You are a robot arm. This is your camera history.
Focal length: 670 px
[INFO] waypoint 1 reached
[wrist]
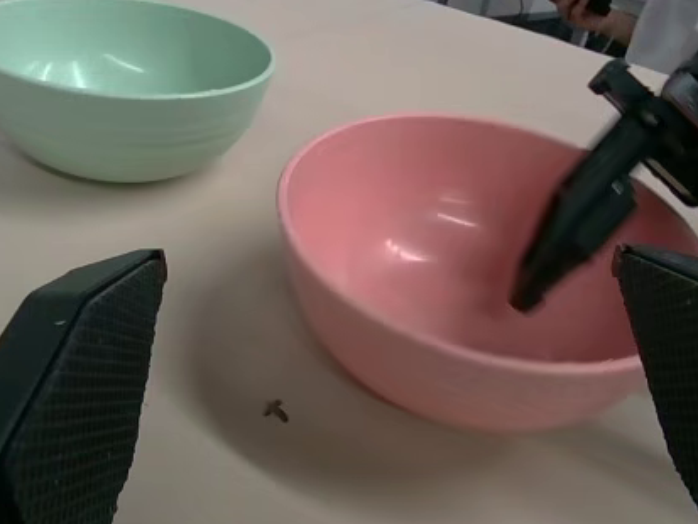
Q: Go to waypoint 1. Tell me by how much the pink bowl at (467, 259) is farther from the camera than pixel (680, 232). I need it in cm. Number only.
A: 5.6
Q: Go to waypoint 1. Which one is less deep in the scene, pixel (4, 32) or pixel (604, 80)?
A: pixel (604, 80)
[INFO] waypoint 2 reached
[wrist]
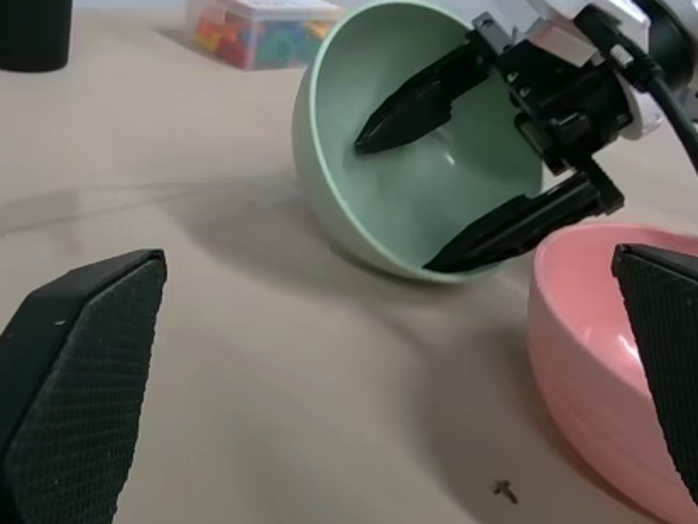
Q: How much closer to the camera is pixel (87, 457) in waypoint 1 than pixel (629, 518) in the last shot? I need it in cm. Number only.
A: 14.7
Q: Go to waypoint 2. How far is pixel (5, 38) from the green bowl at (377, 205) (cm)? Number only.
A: 32.5
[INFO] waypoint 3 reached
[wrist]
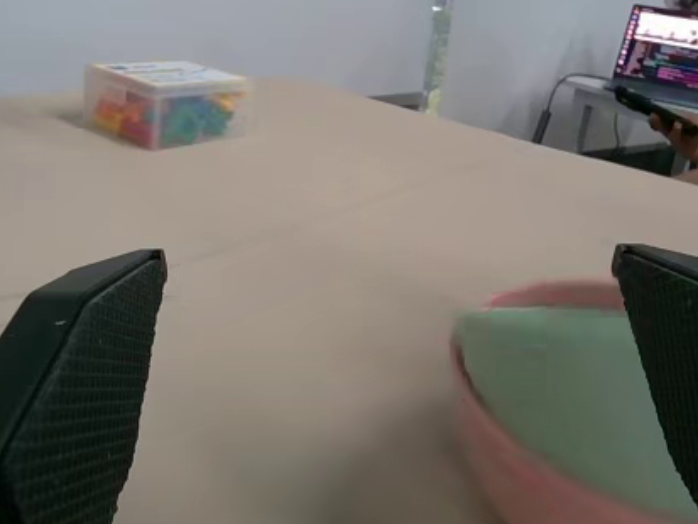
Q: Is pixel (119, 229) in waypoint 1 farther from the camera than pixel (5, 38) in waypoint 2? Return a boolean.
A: false
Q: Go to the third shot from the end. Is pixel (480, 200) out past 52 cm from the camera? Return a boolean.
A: false
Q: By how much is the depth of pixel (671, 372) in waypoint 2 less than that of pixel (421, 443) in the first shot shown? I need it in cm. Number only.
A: 12.2
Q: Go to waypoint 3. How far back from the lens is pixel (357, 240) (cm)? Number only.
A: 44.3
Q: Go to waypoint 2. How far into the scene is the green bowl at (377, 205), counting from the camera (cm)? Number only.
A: 33.1
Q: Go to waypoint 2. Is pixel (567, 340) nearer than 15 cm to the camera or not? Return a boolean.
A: false
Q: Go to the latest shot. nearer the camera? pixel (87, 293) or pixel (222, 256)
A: pixel (87, 293)
